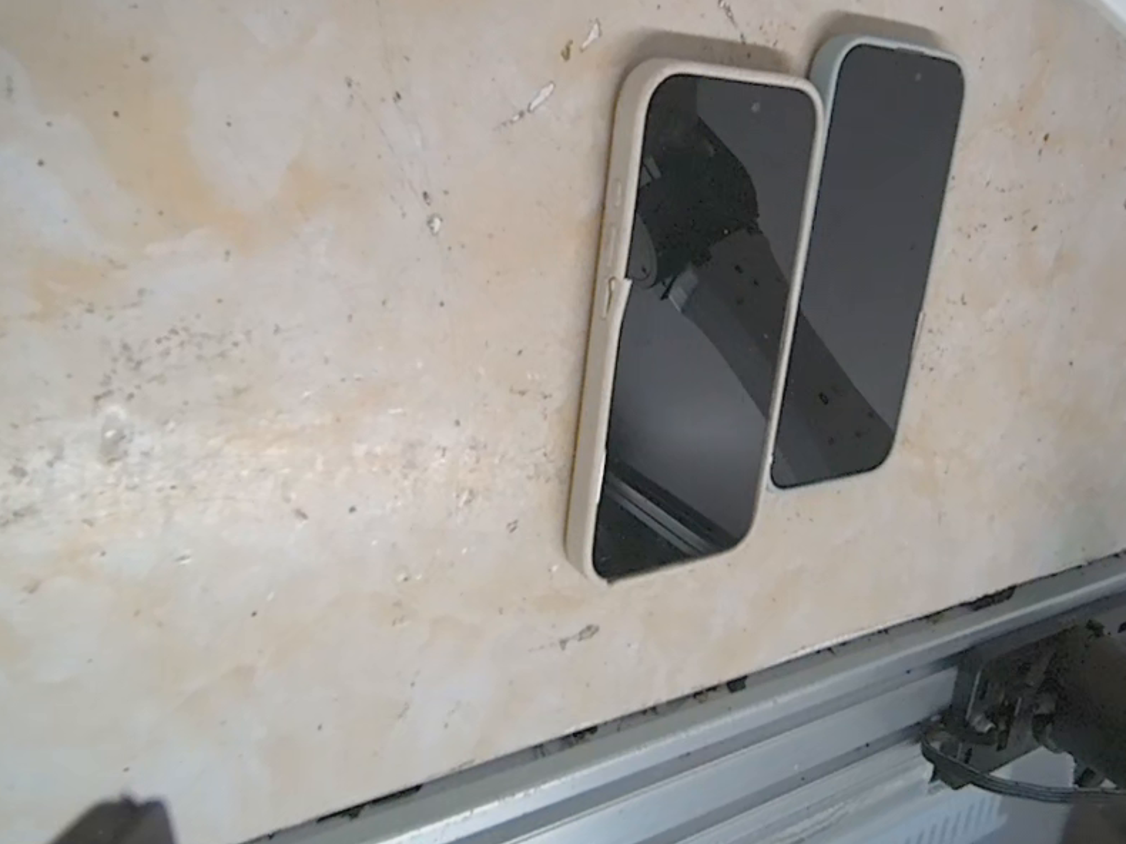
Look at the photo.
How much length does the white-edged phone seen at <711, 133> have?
Roughly 146 millimeters.
